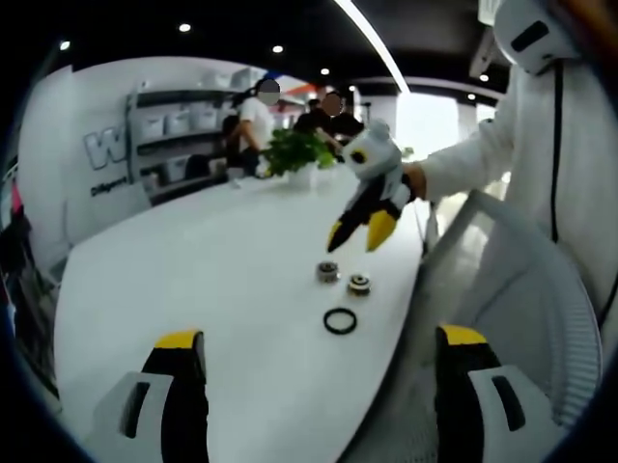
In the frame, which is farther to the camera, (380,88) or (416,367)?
(380,88)

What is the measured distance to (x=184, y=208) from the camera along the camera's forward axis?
2.547 ft

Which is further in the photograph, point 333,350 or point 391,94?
point 391,94

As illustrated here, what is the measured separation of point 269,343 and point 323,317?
8.4 cm

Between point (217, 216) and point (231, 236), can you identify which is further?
point (217, 216)

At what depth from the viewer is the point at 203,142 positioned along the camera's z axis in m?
2.22

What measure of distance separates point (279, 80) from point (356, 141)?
13.062ft

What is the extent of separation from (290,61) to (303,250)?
420.1 cm

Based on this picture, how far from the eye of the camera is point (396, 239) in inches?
19.24

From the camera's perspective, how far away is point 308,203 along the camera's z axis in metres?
0.77

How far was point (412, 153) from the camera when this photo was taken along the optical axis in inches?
153.17

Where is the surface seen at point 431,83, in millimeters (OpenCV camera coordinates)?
(2630, -3497, 3150)

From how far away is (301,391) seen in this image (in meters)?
0.17

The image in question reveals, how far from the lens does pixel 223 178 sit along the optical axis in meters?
2.35

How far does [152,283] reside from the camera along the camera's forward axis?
1.046 ft

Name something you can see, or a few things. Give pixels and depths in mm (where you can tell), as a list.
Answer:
- green plant (294, 149): 863 mm
- ring (340, 321)

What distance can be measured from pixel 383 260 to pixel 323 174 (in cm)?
109.9

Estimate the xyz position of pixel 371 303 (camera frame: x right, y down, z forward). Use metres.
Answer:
(0.086, 0.104, 0.299)
